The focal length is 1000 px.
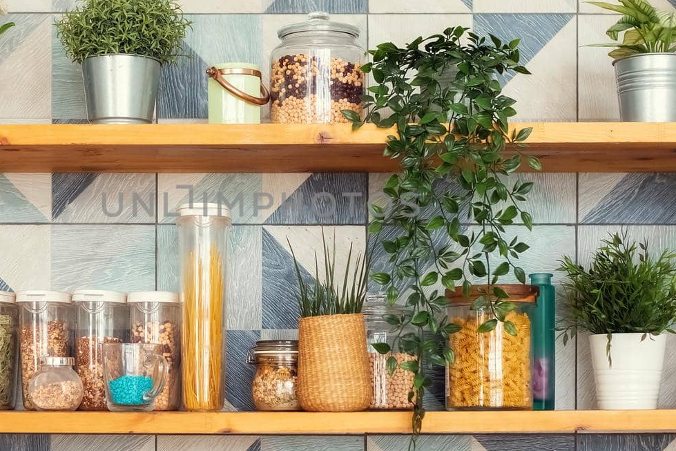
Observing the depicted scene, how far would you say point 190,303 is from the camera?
1.53 meters

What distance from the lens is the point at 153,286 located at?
67.5 inches

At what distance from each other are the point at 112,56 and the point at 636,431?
1.05 metres

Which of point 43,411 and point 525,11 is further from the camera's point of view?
point 525,11

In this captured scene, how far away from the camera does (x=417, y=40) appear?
1485 mm

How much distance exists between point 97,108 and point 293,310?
487 millimetres

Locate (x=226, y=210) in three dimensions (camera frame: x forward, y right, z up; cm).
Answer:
(165, -19, 3)

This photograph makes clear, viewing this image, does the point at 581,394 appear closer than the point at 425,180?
No

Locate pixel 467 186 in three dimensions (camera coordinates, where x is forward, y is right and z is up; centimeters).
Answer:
(150, 19, 6)

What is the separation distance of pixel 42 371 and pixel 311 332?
0.41m

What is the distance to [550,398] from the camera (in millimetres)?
1606

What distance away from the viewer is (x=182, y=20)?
1.64 metres

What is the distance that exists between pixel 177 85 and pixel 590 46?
0.72 m

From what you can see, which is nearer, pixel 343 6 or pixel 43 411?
pixel 43 411

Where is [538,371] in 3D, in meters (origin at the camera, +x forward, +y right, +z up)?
(1.60, 0.31, -0.23)

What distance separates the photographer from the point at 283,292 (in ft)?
5.67

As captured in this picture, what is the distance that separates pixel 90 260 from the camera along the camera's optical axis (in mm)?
1710

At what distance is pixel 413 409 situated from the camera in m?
1.50

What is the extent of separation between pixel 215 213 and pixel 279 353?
0.79 feet

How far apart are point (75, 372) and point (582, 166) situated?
2.96ft

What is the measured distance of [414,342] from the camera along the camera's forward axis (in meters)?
1.50
